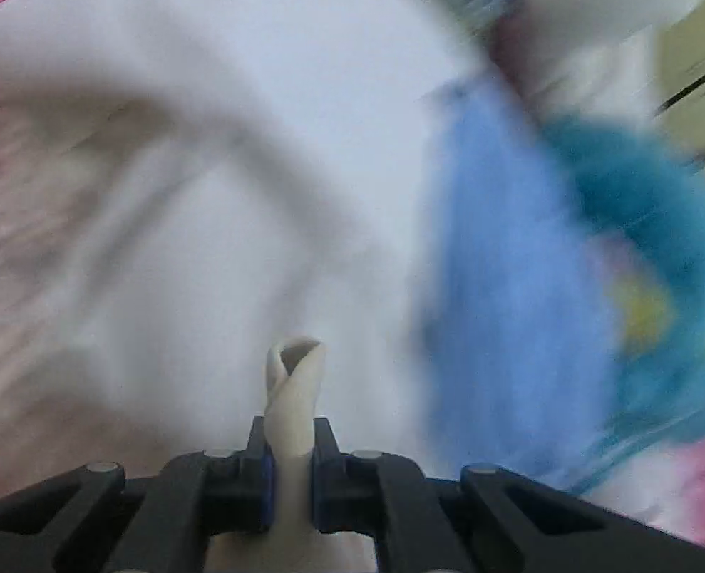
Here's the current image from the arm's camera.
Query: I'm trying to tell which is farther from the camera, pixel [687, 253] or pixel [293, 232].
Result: Pixel [687, 253].
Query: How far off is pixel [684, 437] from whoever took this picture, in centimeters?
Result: 52.9 cm.
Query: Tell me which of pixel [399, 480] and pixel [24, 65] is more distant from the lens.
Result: Pixel [24, 65].
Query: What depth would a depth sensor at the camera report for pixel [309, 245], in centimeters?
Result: 22.3 cm.
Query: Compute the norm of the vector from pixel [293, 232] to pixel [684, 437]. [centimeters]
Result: 55.5 cm.
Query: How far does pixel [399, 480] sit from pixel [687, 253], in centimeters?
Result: 46.8 cm.
